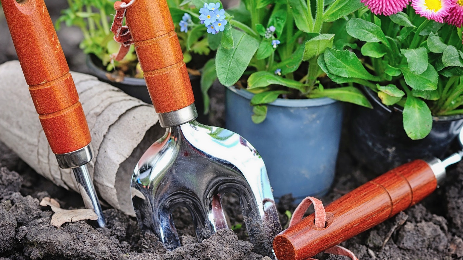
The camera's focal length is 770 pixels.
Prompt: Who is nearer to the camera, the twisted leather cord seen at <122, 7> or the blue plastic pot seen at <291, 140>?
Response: twisted leather cord

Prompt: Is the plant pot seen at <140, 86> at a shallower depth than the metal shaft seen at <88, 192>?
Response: no

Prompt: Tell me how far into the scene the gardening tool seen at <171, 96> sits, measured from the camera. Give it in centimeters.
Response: 45.9

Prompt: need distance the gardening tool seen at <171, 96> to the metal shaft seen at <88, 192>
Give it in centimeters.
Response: 8.4

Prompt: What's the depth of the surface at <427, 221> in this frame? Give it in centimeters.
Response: 52.2

